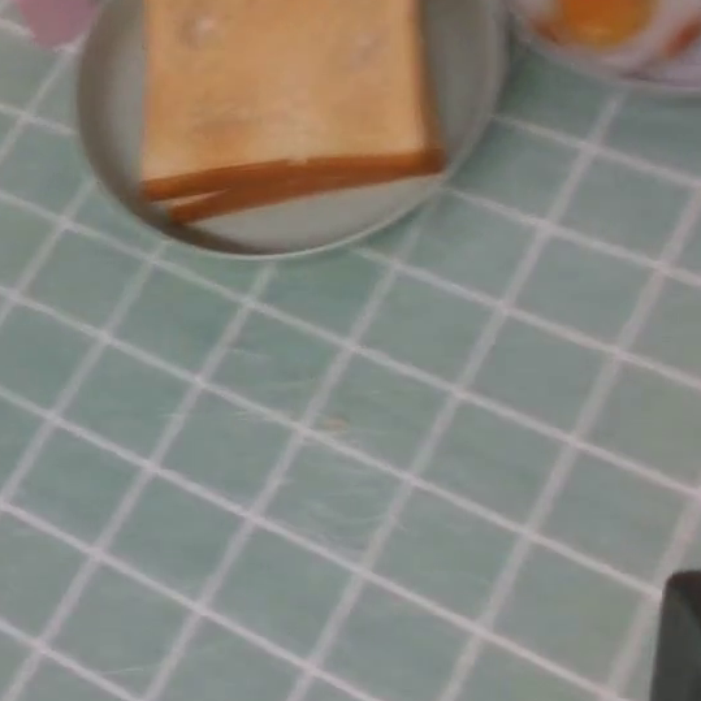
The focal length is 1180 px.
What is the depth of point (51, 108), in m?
0.545
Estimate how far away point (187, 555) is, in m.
0.451
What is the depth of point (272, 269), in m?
0.492
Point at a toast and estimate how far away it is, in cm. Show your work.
Position in the image: (289, 112)
Endpoints: (147, 81), (423, 49)
Span in pixels = sqrt((423 - 147)^2 + (81 - 49)^2) = 278 px
True span ≈ 11.3 cm
Depth = focal length * true span / span in pixels = 1180 * 11.3 / 278 = 48.0 cm
